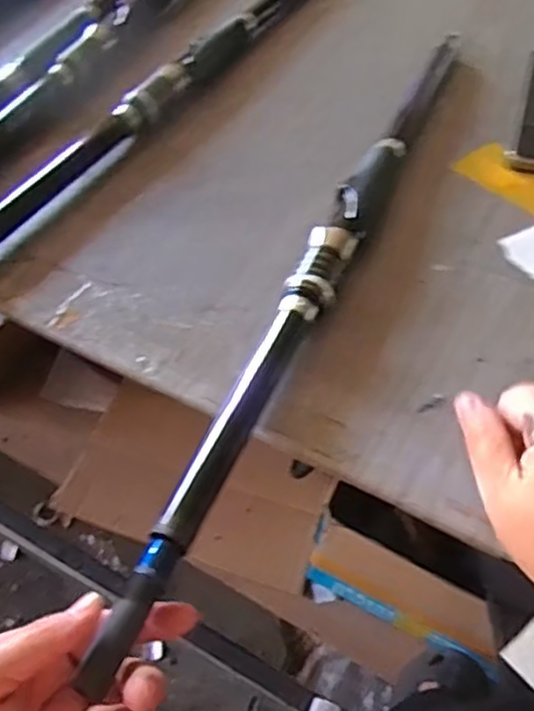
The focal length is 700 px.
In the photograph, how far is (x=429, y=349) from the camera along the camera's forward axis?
0.419 meters

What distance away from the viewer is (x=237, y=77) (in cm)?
59.9

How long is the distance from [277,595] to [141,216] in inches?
26.49

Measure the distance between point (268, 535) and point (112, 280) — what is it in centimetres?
67.7

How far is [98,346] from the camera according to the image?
412mm

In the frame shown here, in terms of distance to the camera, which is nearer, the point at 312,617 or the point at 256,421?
the point at 256,421

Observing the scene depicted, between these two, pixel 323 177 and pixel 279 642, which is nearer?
pixel 323 177

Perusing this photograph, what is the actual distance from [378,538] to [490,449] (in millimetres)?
586

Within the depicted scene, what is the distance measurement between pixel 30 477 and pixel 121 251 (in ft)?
2.805

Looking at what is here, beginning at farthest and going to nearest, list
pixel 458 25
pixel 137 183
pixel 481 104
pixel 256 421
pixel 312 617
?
pixel 312 617, pixel 458 25, pixel 481 104, pixel 137 183, pixel 256 421

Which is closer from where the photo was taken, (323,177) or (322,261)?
(322,261)

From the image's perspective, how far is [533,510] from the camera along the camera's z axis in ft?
0.994

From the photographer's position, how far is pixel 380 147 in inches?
20.35

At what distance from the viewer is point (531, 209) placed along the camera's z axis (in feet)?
1.661

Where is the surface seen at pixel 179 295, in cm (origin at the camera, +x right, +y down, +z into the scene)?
(-5.6, -3.8, 44.1)

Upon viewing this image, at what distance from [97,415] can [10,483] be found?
0.245 meters

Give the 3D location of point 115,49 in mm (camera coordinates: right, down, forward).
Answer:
(-133, -265, 612)

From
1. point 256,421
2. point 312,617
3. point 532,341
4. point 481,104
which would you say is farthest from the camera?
point 312,617

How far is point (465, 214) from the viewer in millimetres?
501

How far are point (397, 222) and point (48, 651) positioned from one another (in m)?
0.354

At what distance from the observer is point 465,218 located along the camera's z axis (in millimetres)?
498

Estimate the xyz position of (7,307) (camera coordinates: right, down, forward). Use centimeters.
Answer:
(-16.6, -3.1, 43.6)

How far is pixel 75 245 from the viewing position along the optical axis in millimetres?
466
